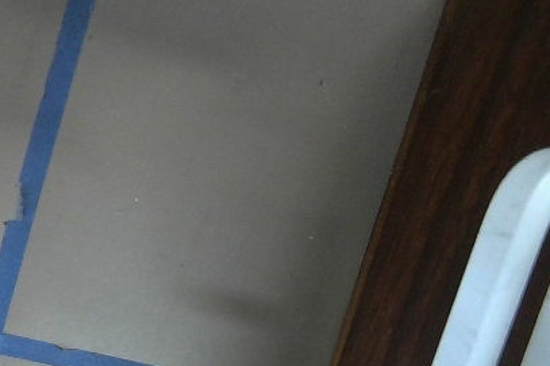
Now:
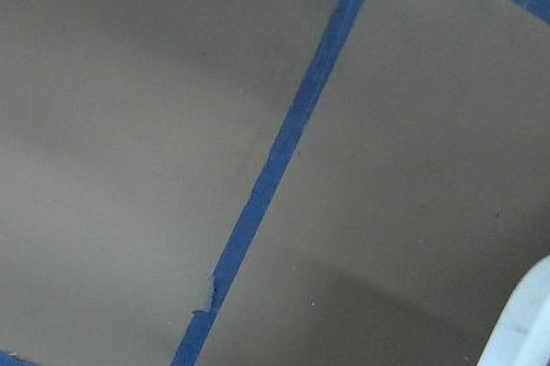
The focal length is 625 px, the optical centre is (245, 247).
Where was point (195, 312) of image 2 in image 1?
[7, 223]
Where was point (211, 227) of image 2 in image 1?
[6, 129]
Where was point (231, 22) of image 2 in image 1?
out of view
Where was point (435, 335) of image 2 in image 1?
[274, 218]
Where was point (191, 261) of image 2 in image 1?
out of view
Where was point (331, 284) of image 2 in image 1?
[152, 176]
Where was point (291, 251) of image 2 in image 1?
[101, 146]
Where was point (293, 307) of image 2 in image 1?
[115, 205]
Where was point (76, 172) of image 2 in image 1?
out of view
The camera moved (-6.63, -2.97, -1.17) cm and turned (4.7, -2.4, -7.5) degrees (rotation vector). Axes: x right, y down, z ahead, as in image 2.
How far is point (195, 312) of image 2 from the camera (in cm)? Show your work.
Match in image 1: (7, 223)
Lens distortion: small
Without the rotation = (7, 223) rotated by (-4.7, 2.4, 7.5) degrees = (39, 245)
Parallax in x = 39 - 195 = -156 px
Pixels from centre = 39 - 245 = -206 px
Depth = (focal length × move right - pixels from centre × move ahead) / parallax = (625 × (-6.63) - (-206) × (-1.17)) / (-156) = (-4143.75 - 241.02) / (-156) = -4384.77 / (-156) = 28.1 cm
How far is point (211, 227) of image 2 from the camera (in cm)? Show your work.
Match in image 1: (6, 129)
Lens distortion: small
Without the rotation = (6, 129) rotated by (-4.7, 2.4, 7.5) degrees = (52, 155)
Parallax in x = 52 - 211 = -159 px
Pixels from centre = 52 - 245 = -193 px
Depth = (focal length × move right - pixels from centre × move ahead) / parallax = (625 × (-6.63) - (-193) × (-1.17)) / (-159) = (-4143.75 - 225.81) / (-159) = -4369.56 / (-159) = 27.5 cm
